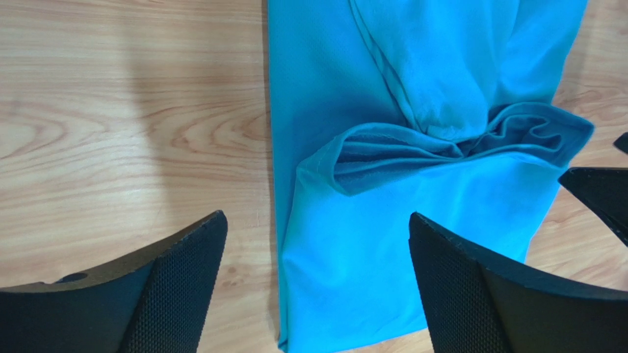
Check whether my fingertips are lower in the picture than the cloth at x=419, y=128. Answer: Yes.
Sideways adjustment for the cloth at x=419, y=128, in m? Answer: 0.064 m to the right.
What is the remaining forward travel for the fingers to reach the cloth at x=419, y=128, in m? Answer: 0.074 m.
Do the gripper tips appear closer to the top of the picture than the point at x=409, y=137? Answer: No.
